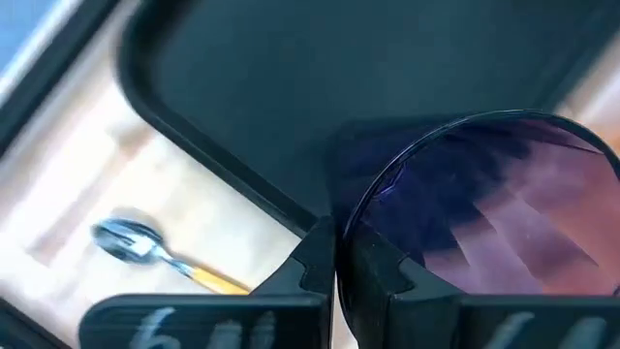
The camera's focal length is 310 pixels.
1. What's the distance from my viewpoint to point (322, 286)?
61 millimeters
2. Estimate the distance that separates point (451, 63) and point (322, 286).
308 millimeters
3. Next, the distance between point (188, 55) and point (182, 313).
310 millimeters
